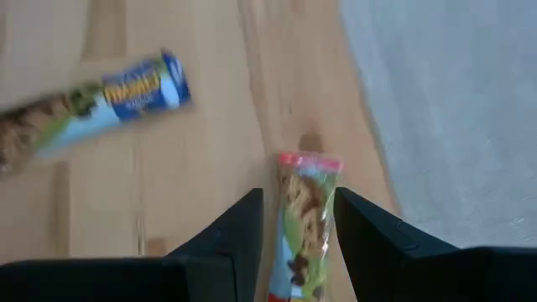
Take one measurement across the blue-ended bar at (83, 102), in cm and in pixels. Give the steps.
Real size ≈ 3.2 cm
Edges: (77, 86), (96, 134)
Size in the image = √((96 - 77)² + (134 - 86)²) = 52 px
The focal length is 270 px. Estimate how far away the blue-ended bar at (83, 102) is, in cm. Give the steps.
Depth = focal length × real size / size in the image = 270 × 3.2 / 52 = 16.6 cm
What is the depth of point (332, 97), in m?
0.202
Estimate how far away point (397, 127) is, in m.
0.200
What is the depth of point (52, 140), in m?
0.165
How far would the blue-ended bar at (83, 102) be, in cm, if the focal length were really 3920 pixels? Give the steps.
Depth = focal length × real size / size in the image = 3920 × 3.2 / 52 = 241.2 cm
